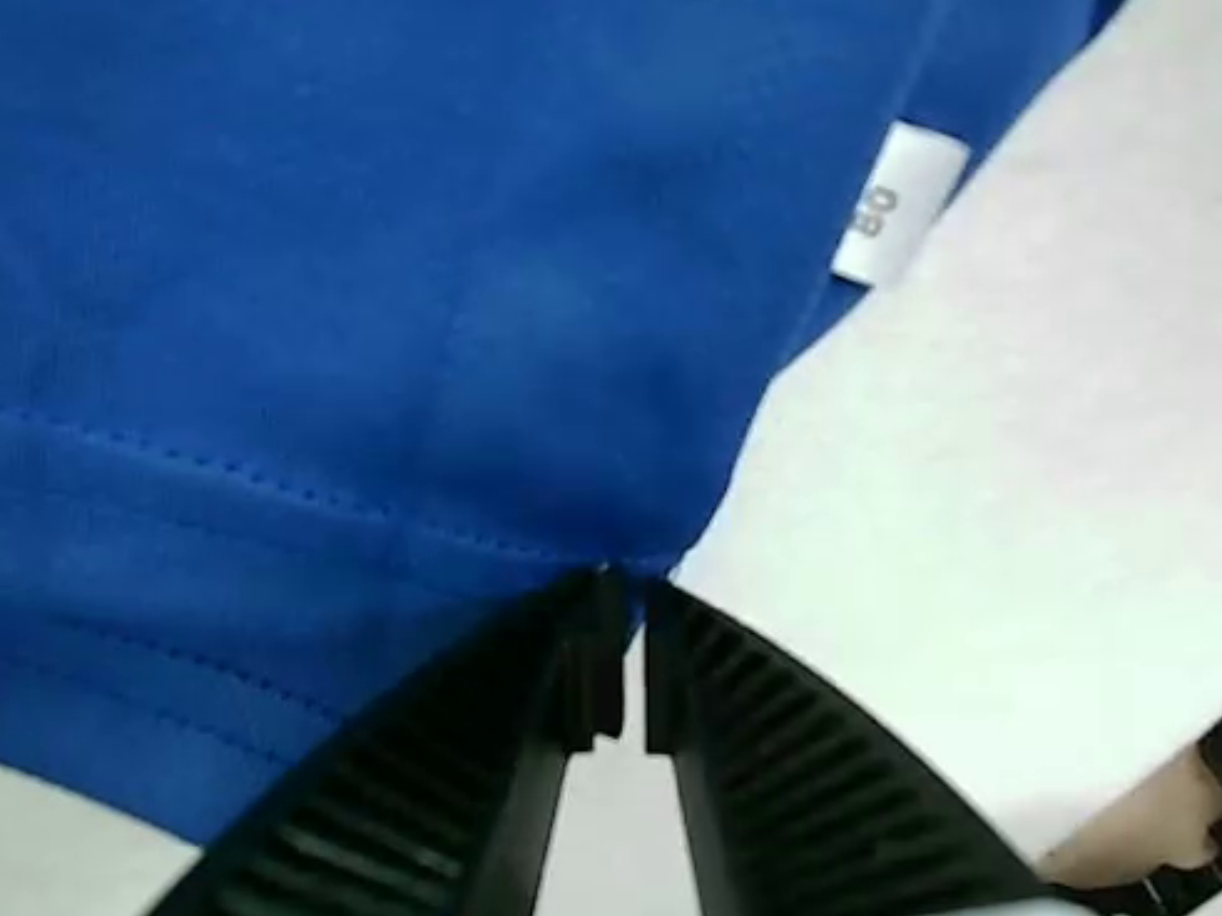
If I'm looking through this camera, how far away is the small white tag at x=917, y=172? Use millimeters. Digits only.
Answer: 110
